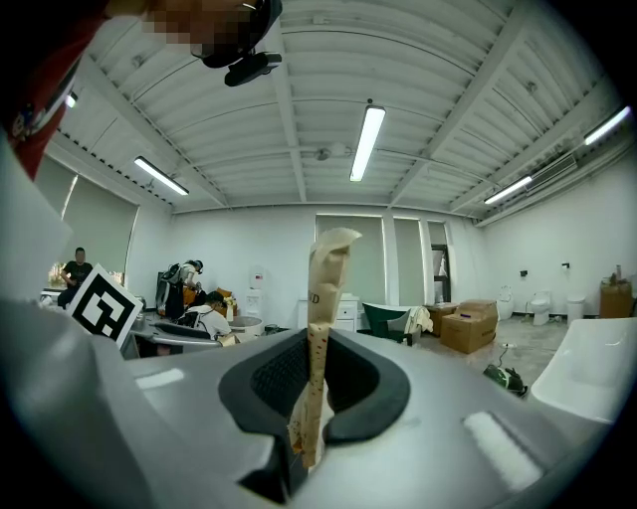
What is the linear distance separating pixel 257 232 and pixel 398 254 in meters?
3.196

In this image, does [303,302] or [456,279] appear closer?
[303,302]

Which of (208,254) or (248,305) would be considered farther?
(208,254)

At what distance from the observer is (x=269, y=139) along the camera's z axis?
5.565ft

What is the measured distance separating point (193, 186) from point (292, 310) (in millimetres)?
3344

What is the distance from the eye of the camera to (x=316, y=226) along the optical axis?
3.226 m

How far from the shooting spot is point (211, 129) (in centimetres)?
136.5

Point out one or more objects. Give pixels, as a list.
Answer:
- similar paper sleeve [318,318]

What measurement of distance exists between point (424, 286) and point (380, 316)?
5.795 ft

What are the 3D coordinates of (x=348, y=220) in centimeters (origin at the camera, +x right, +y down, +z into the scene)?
(67.7, -76.2, 329.4)

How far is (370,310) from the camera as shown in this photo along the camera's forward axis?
7.839ft

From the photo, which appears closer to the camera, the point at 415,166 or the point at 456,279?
the point at 415,166

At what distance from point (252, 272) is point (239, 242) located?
854mm

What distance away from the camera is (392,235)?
319.6 cm

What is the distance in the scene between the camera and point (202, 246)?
306.0 centimetres

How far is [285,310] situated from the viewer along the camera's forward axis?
2891 millimetres

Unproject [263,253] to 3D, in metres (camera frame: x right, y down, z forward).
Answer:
(-1.170, -0.025, 3.083)

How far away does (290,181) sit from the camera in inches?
104.90
